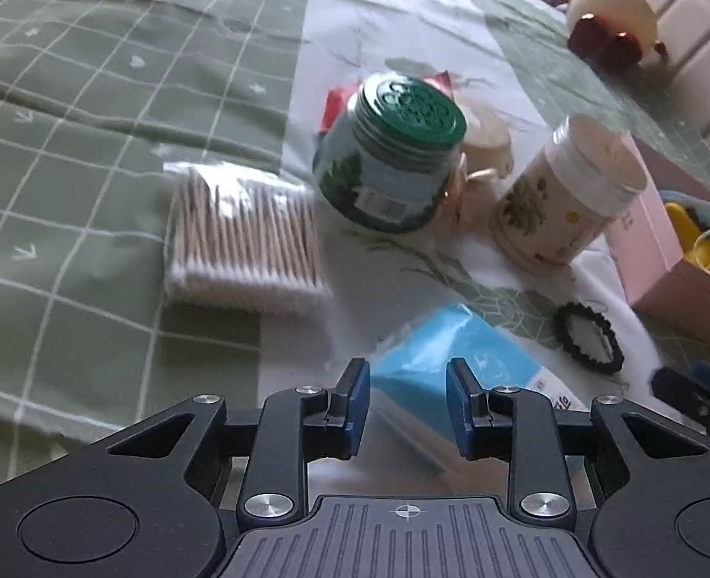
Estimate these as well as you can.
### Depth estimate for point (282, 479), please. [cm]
7.1 centimeters.

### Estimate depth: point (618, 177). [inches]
10.3 inches.

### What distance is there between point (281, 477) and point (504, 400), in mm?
54 millimeters.

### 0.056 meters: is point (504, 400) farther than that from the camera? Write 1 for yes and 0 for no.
1

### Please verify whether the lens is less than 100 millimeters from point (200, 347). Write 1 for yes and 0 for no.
0

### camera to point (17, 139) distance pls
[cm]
21.7 centimeters.

